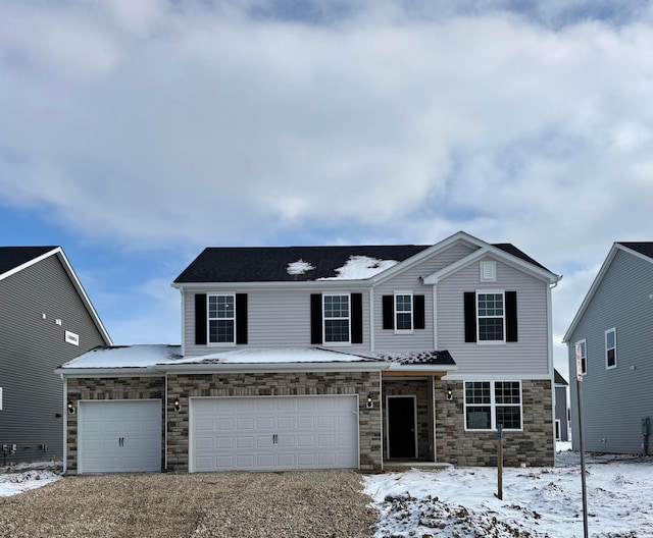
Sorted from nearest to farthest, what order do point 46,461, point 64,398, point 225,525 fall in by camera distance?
point 225,525 < point 64,398 < point 46,461

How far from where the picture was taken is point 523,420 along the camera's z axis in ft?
76.5

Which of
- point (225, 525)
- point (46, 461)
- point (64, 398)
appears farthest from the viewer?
point (46, 461)

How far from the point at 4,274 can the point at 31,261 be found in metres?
1.85

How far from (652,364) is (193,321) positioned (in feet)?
45.3

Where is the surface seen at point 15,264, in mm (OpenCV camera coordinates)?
(-10264, -152, 27453)

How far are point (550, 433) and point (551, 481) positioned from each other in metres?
6.11

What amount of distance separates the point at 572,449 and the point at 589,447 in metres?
3.05

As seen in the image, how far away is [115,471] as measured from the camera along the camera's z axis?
2252 cm

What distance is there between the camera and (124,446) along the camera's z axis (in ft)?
74.7

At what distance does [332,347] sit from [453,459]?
15.0 feet

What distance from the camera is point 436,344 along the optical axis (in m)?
23.7

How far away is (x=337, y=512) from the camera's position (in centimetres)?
1414

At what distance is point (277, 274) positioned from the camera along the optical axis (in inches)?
965

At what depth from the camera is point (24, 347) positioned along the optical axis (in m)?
28.2

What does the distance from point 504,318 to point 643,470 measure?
223 inches

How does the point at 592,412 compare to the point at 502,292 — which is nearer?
the point at 502,292

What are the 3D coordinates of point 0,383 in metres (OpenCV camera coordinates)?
(-10.30, 3.63, 26.27)

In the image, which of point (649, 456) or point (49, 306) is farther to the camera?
point (49, 306)

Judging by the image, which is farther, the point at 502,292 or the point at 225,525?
the point at 502,292

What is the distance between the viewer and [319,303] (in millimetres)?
24109

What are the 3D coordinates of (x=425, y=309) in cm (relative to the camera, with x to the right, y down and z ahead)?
(287, 116, 2395)

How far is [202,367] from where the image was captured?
71.2 feet
